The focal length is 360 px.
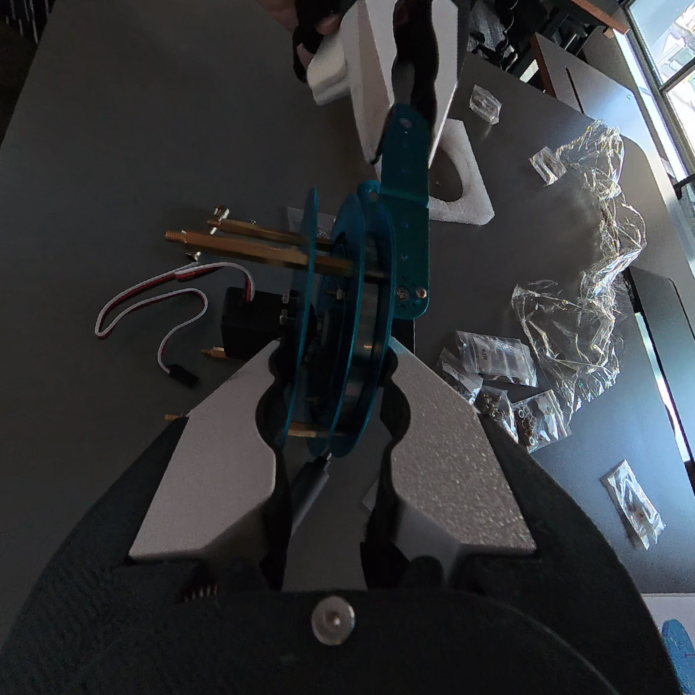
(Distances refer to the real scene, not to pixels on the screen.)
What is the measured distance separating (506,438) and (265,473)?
5.7cm

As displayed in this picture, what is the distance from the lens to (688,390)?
0.414 metres

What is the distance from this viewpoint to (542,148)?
1.555 ft

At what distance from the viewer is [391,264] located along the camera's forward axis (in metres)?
0.126

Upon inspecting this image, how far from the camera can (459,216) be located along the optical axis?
0.341 m

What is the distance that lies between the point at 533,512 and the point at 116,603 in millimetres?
74

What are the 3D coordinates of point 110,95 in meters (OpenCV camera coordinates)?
(-0.158, -0.168, 0.248)

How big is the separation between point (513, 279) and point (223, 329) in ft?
0.978

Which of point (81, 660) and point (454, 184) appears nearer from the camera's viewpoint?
point (81, 660)

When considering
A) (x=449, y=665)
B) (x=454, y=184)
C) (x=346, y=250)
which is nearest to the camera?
(x=449, y=665)

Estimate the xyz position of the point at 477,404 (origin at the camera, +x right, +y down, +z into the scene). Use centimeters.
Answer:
(10.1, 4.5, 27.7)

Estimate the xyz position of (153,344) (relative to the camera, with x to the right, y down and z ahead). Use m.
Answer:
(-0.109, -0.001, 0.199)

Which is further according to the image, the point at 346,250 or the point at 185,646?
the point at 346,250

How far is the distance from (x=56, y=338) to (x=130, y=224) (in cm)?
8.2

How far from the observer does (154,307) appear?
0.207 metres

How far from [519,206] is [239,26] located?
0.317m

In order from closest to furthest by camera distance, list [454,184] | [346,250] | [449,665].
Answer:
1. [449,665]
2. [346,250]
3. [454,184]

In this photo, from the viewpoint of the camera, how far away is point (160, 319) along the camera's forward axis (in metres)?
0.206

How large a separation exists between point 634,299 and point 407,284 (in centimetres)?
43.1

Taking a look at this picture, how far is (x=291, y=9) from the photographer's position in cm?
24.7

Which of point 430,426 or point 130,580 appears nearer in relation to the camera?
point 130,580

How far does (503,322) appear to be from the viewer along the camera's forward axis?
327 millimetres

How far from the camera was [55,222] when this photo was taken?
203 millimetres
